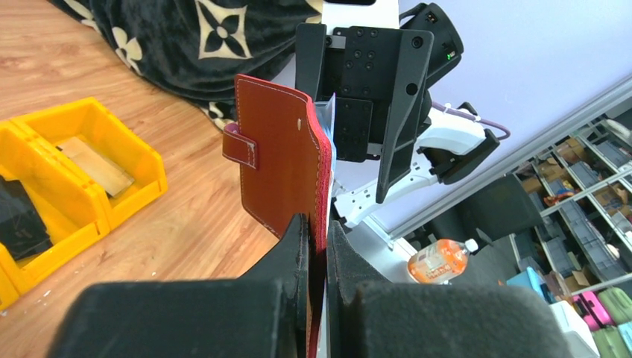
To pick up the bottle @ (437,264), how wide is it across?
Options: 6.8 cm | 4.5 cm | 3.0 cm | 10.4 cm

10.4 cm

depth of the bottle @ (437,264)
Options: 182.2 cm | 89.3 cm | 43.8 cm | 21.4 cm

89.3 cm

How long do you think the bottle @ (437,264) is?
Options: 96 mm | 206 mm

206 mm

